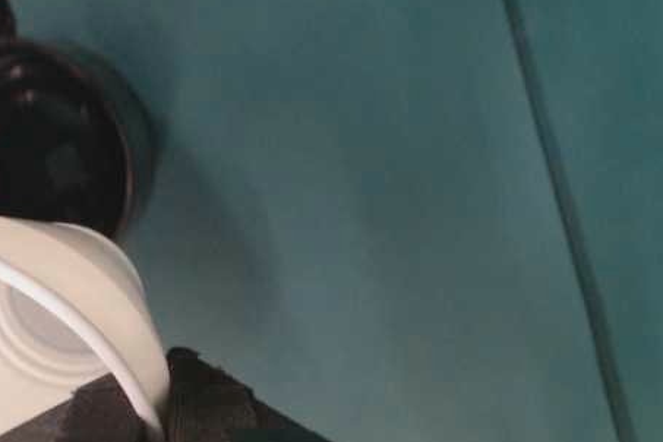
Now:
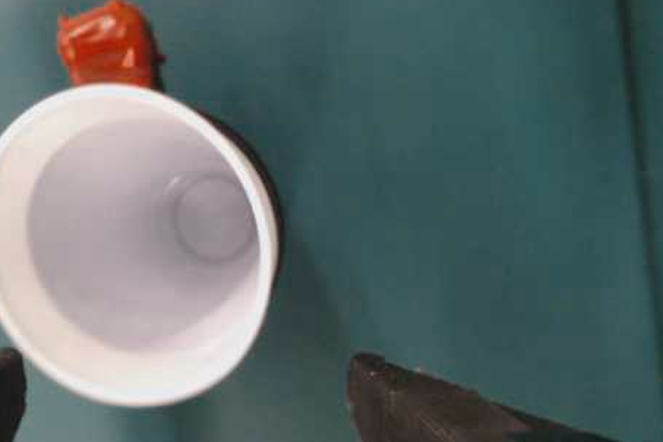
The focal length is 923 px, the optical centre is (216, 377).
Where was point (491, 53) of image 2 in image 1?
out of view
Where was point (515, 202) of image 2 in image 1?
[399, 82]
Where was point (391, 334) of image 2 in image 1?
[290, 233]
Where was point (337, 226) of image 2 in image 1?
[219, 130]
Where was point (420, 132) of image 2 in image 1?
[290, 21]
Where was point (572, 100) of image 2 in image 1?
out of view
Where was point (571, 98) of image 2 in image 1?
out of view
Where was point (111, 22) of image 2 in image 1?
out of view
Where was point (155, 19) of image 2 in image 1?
out of view
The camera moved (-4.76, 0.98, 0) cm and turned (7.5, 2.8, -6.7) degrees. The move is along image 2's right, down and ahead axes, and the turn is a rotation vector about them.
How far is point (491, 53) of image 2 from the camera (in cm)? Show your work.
Same point in image 1: out of view, so can't triangulate
Estimated depth ≈ 29.7 cm
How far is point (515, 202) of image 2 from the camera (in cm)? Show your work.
Same point in image 1: (399, 82)
Lens distortion: small
Corrected for the turn = (399, 82) rotated by (-7.5, -2.8, 6.7) degrees = (373, 232)
Parallax in x = 373 − 515 = -142 px
Pixels from centre = 373 − 216 = 157 px
Depth = (focal length × move right − pixels from centre × move ahead) / parallax = (923 × (-4.76) − 157 × 0) / (-142) = (-4393.48 − 0) / (-142) = -4393.48 / (-142) = 30.9 cm
